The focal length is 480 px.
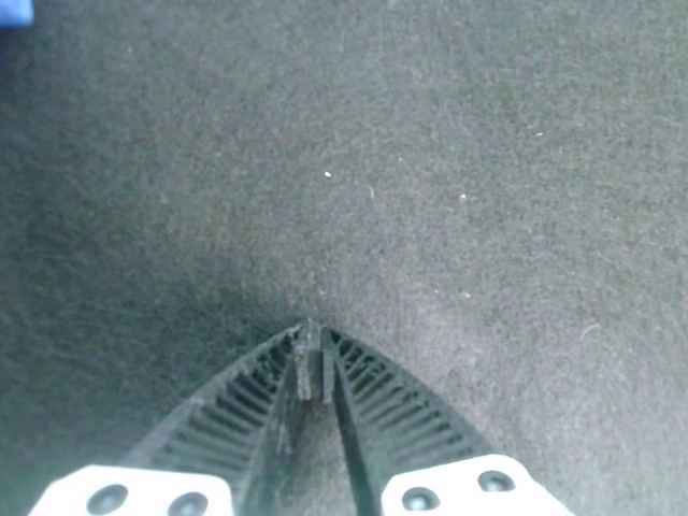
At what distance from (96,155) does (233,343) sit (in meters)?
0.062

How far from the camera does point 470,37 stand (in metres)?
0.149

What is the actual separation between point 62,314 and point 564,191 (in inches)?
5.83

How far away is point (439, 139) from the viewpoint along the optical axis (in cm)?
14.8

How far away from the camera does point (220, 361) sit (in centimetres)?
13.3

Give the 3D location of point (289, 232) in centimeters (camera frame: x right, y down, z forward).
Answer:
(-1.8, -0.7, 13.9)

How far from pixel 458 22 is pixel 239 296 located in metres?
0.105

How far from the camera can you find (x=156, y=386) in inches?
5.13

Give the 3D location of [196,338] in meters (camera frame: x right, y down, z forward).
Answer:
(-0.043, 0.022, 0.133)

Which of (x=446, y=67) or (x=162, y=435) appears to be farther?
(x=446, y=67)

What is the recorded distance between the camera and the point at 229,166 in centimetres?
13.7

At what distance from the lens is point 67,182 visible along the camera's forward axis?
0.421 ft

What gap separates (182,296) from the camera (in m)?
0.133

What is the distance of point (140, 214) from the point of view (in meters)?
0.132

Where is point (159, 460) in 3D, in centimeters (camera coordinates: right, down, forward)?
(-3.3, 3.4, 8.2)

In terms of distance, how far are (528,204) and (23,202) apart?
142 millimetres

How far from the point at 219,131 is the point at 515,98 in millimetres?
90

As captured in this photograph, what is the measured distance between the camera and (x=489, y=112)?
150 millimetres

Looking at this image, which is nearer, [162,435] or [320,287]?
[162,435]

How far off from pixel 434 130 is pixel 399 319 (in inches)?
2.29
